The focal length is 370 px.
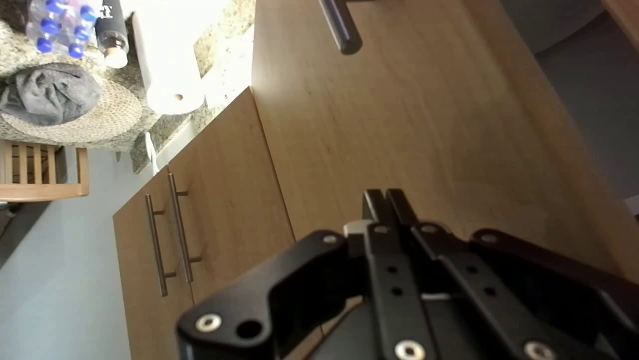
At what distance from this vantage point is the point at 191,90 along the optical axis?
1031 mm

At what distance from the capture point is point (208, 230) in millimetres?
633

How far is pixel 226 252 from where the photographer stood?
0.595 m

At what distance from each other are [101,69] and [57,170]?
0.824 meters

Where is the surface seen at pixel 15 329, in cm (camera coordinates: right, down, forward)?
(-205.0, 99.5, 245.6)

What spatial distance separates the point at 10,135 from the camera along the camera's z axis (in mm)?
1202

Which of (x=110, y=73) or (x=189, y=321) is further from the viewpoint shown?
(x=110, y=73)

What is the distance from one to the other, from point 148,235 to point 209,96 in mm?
534

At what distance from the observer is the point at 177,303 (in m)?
0.673

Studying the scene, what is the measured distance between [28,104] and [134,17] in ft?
1.230

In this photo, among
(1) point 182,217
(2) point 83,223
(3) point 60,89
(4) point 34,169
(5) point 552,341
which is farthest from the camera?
(2) point 83,223

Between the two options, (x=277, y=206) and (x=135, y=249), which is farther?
(x=135, y=249)

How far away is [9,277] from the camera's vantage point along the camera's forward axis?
2.632 metres

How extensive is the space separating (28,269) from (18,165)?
130.8cm

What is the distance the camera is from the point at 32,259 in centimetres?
233.8

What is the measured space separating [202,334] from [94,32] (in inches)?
41.81

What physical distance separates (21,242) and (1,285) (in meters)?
0.553

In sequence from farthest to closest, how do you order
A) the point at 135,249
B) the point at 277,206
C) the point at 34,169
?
the point at 34,169 → the point at 135,249 → the point at 277,206

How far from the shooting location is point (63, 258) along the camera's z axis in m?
2.002

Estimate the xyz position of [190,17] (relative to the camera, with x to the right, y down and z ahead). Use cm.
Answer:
(-40.6, -50.6, 113.5)

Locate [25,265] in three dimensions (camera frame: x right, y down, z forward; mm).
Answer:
(-1956, 561, 2417)

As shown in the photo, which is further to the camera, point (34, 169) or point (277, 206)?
point (34, 169)

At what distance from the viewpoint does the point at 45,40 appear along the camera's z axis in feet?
2.811
